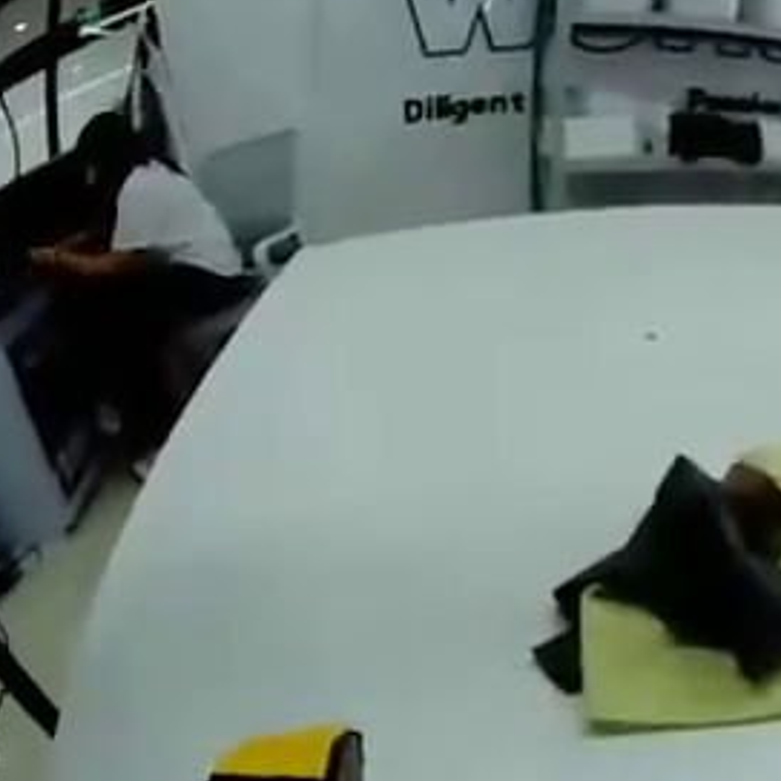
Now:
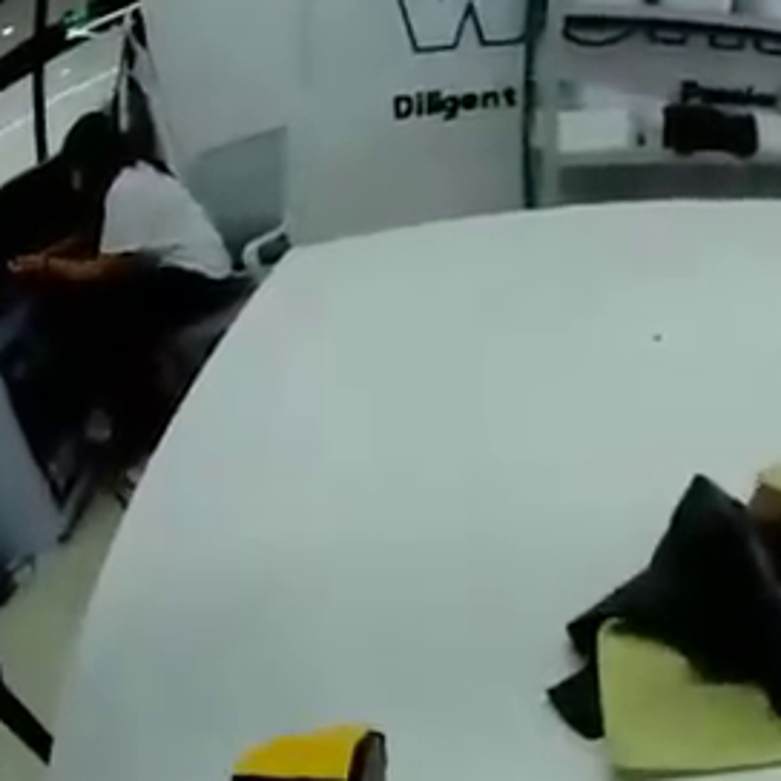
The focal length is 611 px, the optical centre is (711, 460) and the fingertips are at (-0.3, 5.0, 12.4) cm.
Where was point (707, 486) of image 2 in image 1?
[687, 466]
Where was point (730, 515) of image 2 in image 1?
[707, 492]
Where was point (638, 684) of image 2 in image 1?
[617, 646]
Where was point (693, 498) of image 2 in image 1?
[674, 476]
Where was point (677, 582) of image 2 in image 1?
[656, 553]
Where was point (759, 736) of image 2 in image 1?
[728, 695]
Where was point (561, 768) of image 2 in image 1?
[540, 722]
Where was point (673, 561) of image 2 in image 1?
[654, 534]
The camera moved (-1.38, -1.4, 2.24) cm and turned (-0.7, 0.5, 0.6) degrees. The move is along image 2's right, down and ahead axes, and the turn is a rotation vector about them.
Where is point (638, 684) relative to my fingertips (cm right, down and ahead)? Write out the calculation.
In image 1: (617, 646)
Lens distortion: too large to triangulate
Depth by eye ≈ 25.6 cm
Right of the camera ≈ -3.2 cm
Down from the camera ≈ 9.9 cm
Offset = (right, down, depth) − fingertips = (-3.2, 9.9, 25.6) − (-0.3, 5.0, 12.4) = (-2.9, 4.9, 13.2) cm
Between the fingers? no
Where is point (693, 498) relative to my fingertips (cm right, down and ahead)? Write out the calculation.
In image 1: (674, 476)
Lens distortion: small
With the camera's turn undone = (674, 476) rotated by (0.7, -0.5, -0.6) degrees = (669, 469)
Disparity in y = 469 − 498 = -29 px
Pixels from centre = 469 − 460 = 9 px
Depth = (focal length × move down − pixels from centre × move ahead) ÷ disparity = (611 × (-1.4) − 9 × 2.24) ÷ (-29) = (-855.4 − 20.16) ÷ (-29) = -875.56 ÷ (-29) = 30.2 cm
Right of the camera = (x − centre x) × depth ÷ focal length = (693 − 711) × 30.2 ÷ 611 = -0.9 cm
Down from the camera = (y − centre y) × depth ÷ focal length = (498 − 460) × 30.2 ÷ 611 = 1.9 cm
Offset = (right, down, depth) − fingertips = (-0.9, 1.9, 30.2) − (-0.3, 5.0, 12.4) = (-0.6, -3.1, 17.8) cm
Between the fingers? no
